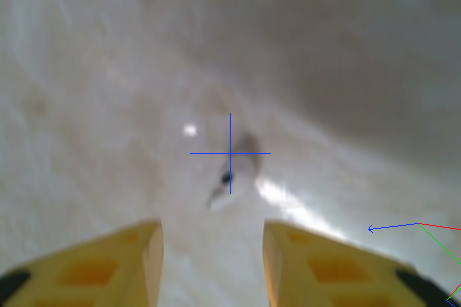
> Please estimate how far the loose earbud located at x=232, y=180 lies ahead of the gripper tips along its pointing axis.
The loose earbud located at x=232, y=180 lies ahead of the gripper tips, along the gripper axis, by 1.5 inches.
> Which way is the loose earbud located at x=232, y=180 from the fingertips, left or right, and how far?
The lateral move that lines the hand up with the loose earbud located at x=232, y=180 is 0.3 inches to the right.
